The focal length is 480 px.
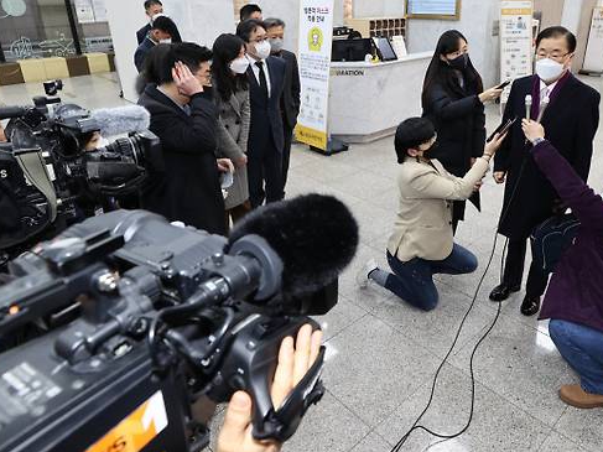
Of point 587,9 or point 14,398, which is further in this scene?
point 587,9

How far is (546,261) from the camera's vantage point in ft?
7.80

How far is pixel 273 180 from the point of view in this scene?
3.59 metres

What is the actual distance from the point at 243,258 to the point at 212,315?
0.32ft

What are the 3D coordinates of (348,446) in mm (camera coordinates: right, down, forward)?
(185, 862, 1906)

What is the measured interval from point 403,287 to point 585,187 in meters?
1.11

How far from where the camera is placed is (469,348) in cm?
238

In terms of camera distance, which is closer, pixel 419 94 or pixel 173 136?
pixel 173 136

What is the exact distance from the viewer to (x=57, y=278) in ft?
1.88

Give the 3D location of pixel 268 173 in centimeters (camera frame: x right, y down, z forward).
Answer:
(-25, -39, 359)

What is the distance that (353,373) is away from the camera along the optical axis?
2260 millimetres

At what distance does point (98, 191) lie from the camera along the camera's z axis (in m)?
1.63

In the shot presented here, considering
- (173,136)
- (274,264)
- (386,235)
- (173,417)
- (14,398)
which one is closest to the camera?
(14,398)

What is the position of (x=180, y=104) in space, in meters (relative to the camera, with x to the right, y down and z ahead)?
(-0.56, -0.57, 2.23)

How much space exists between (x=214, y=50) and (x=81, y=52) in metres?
10.5

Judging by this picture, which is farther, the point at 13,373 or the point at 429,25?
the point at 429,25

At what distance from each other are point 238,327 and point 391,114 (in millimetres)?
5312

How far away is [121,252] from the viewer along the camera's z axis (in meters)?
0.71

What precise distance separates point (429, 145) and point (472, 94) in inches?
36.4

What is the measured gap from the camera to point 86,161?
1635 millimetres

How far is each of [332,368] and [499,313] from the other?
1.01 m

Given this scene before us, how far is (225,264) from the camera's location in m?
0.70

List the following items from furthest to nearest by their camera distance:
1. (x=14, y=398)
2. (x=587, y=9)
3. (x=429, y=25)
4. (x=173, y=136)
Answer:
1. (x=587, y=9)
2. (x=429, y=25)
3. (x=173, y=136)
4. (x=14, y=398)
